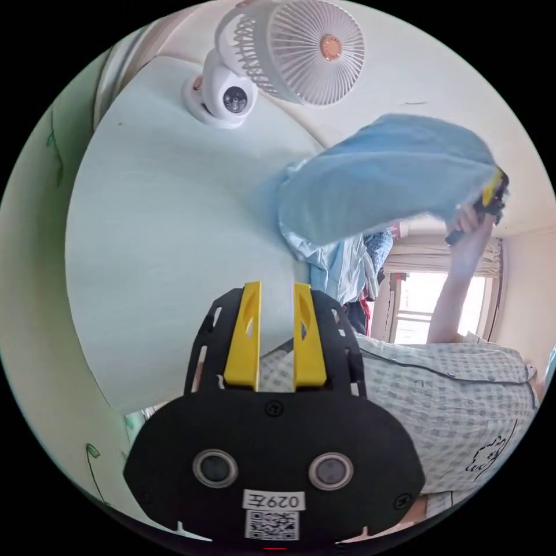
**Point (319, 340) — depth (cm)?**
7.6 cm

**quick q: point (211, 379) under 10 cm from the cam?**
Yes

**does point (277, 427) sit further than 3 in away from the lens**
No

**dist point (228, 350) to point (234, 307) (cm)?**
2.8 cm

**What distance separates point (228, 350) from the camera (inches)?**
2.8 in

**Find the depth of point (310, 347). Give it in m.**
0.073 m

